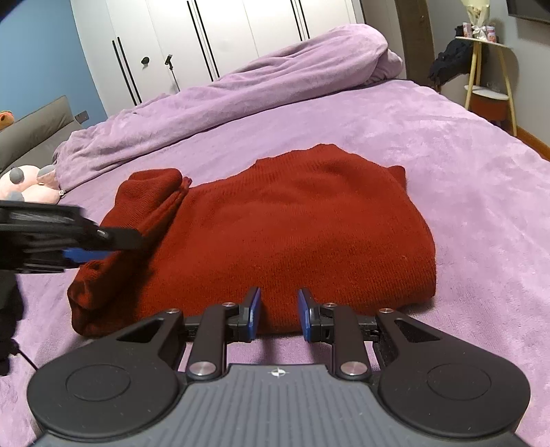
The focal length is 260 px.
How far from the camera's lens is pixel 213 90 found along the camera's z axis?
80.8 centimetres

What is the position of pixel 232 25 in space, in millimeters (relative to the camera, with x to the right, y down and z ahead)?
(-376, -1693, 1552)

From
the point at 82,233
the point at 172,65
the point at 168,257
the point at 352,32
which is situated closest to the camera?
the point at 82,233

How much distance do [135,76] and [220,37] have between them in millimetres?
888

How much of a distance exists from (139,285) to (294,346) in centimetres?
14.0

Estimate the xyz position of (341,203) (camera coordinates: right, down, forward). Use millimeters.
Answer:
(59, -29, 236)

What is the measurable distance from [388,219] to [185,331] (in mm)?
172

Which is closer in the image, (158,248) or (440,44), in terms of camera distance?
(158,248)

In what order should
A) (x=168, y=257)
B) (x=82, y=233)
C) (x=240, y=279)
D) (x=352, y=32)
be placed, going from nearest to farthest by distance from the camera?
1. (x=82, y=233)
2. (x=240, y=279)
3. (x=168, y=257)
4. (x=352, y=32)

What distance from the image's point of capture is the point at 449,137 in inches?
12.65

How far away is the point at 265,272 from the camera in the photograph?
7.21 inches

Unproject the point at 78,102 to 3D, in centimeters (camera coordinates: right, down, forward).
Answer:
(-187.8, -122.5, 160.6)

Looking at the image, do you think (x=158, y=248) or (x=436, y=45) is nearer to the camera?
(x=158, y=248)

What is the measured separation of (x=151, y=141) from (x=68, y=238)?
0.72 metres

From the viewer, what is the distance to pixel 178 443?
0.107 ft

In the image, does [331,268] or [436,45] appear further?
[436,45]

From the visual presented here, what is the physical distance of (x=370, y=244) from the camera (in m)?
0.18

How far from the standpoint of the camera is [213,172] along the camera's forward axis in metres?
0.43

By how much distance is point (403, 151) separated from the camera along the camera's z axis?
1.044 ft

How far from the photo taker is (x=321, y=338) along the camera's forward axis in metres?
0.09

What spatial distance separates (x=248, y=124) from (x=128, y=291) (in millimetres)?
538

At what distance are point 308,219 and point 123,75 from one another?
2627 mm

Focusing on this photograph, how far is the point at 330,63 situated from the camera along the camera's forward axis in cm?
64.5
